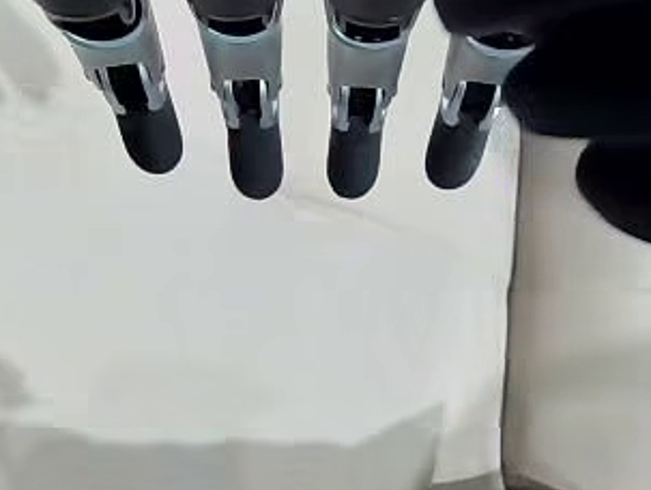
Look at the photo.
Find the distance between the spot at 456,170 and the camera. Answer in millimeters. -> It's about 173 millimeters away.
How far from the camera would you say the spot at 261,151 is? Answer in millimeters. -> Approximately 175 millimeters.
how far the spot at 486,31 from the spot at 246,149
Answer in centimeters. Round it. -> roughly 11 centimeters
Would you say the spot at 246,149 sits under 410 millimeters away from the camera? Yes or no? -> Yes.
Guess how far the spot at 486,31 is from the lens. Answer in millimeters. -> 68 millimeters from the camera.
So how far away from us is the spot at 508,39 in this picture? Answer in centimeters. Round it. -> Looks like 12 centimeters.
